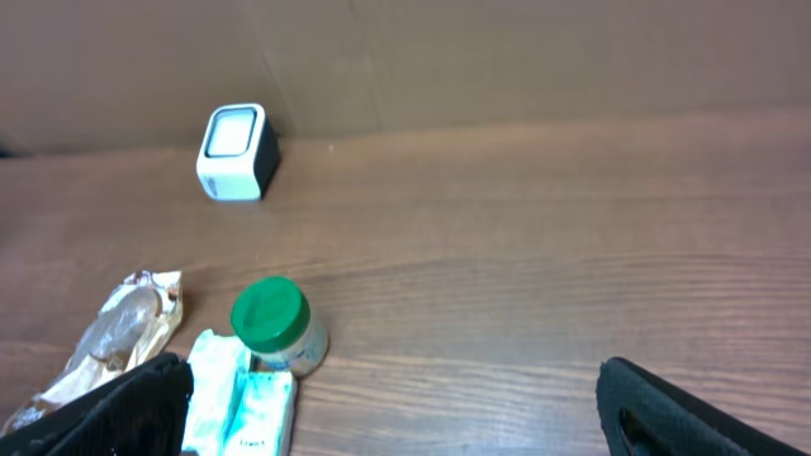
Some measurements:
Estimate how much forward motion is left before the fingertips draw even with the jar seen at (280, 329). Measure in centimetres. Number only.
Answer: 20.5
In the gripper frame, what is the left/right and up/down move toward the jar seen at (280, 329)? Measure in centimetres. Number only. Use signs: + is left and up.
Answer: [10.3, -15.1]
